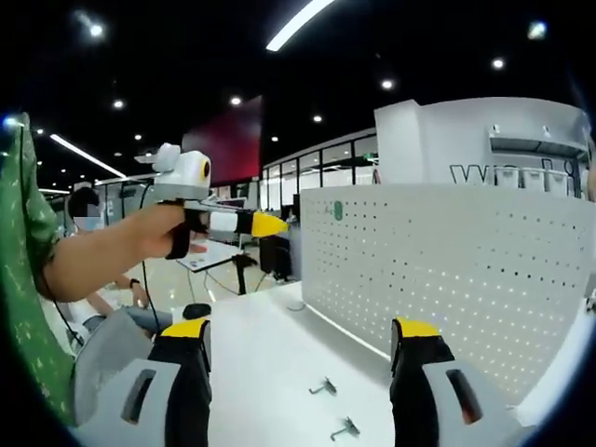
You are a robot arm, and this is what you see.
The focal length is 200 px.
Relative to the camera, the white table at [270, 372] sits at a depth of 32.9 cm.
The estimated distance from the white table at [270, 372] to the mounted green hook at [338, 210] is 39.2 cm.
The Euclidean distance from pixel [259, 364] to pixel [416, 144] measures 275.5 cm.
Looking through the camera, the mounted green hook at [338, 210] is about 45.2 cm away.
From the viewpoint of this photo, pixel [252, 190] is 526.7 cm away.
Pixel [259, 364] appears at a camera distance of 35.1 cm.
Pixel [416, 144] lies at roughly 208.4 cm from the camera.
